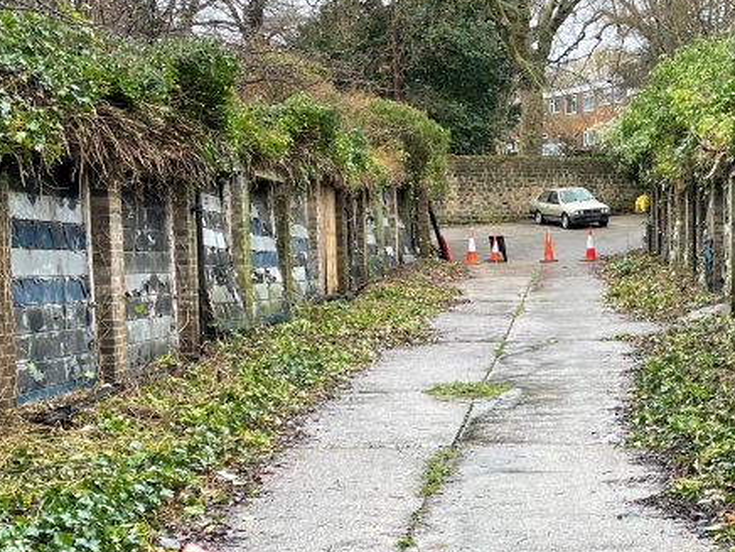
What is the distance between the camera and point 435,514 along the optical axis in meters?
7.66

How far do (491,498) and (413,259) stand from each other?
22.5m

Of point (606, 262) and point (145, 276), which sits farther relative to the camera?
point (606, 262)

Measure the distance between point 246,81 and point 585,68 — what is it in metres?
27.6

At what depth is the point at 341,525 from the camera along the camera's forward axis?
751 centimetres

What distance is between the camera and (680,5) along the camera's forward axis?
30.5 meters

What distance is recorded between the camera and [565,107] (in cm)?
7410

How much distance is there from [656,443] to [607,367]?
4456 millimetres

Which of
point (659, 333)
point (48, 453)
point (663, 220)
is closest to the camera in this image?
point (48, 453)

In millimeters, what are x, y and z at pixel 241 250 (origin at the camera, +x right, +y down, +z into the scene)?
(-1499, -288, 15657)

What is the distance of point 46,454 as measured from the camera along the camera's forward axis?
28.3 ft

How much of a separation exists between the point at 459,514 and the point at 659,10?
27.4 metres

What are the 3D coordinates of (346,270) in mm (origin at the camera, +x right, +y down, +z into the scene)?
(-327, -70, 22217)

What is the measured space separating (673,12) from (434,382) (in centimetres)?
2026

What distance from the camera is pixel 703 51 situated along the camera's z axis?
880 inches

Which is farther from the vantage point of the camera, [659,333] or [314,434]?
[659,333]

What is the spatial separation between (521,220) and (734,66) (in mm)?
28593

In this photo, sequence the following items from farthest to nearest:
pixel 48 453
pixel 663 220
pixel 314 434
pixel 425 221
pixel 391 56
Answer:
pixel 391 56 > pixel 425 221 > pixel 663 220 > pixel 314 434 > pixel 48 453

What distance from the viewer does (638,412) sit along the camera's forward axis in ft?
34.8

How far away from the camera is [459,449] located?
31.7 ft

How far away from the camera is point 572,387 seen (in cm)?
1252

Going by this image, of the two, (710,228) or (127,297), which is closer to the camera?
(127,297)

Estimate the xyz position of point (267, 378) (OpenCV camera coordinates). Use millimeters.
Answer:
(-991, 1067, 12727)
